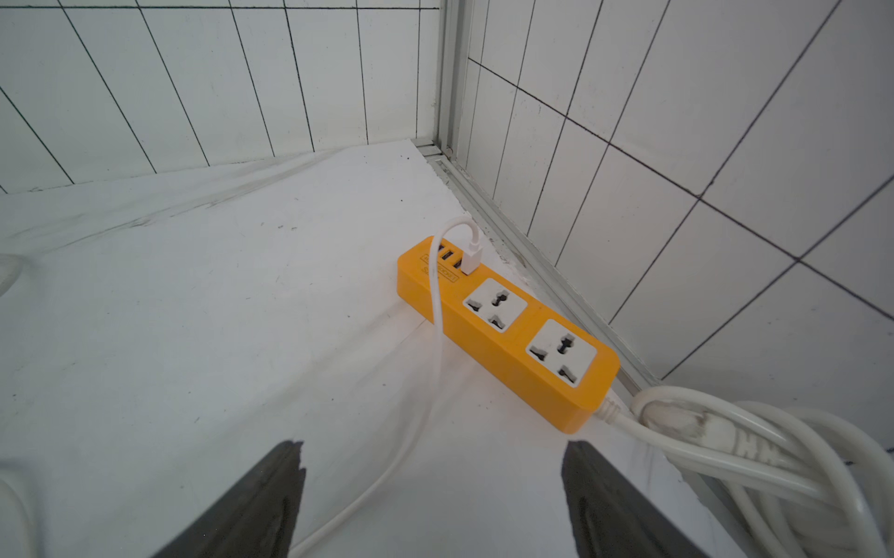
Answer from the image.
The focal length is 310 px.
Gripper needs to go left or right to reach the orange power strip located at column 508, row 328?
right
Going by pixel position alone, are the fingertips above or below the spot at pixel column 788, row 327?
below
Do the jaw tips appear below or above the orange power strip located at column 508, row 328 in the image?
below
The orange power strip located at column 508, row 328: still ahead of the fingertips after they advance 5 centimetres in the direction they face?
yes
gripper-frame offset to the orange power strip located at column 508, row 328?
right by 4.5 centimetres, down by 3.2 centimetres, forward by 10.9 centimetres
